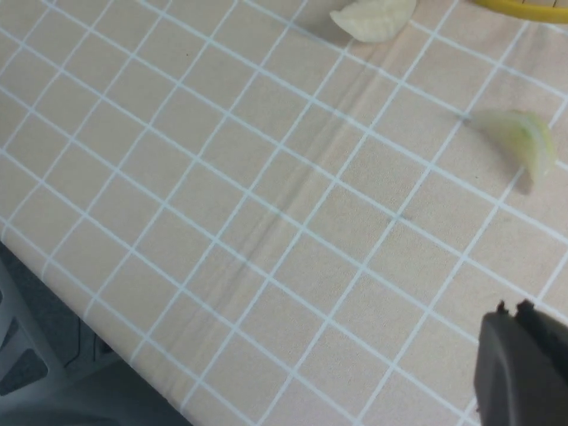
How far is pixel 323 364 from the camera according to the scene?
33.2 centimetres

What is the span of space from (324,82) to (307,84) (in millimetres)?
12

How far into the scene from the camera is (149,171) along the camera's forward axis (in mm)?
399

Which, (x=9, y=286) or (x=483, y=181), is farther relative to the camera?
(x=9, y=286)

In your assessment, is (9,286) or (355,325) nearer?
(355,325)

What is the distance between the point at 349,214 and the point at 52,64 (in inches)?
10.97

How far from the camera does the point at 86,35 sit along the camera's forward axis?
0.45 metres

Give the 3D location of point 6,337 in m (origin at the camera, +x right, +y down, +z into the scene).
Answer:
(-0.278, 0.125, 0.548)

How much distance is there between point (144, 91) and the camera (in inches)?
16.42

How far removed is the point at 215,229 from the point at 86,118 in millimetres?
145

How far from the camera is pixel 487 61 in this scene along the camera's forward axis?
0.35m

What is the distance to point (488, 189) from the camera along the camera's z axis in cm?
33.2

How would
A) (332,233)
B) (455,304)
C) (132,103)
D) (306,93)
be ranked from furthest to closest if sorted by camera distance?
(132,103) > (306,93) > (332,233) > (455,304)

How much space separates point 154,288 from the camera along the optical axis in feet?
1.23

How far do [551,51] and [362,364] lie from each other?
0.23 m

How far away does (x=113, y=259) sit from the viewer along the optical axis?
39.0 cm

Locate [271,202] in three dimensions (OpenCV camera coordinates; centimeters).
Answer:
(-0.9, -0.7, 36.8)

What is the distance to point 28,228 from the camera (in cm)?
41.5

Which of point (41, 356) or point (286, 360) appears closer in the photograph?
point (286, 360)

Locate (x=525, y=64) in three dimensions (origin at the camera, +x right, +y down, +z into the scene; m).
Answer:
(0.156, -0.096, 0.346)

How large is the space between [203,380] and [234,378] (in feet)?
0.07

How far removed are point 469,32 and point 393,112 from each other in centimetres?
7.4

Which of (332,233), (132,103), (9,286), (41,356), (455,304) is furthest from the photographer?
(41,356)
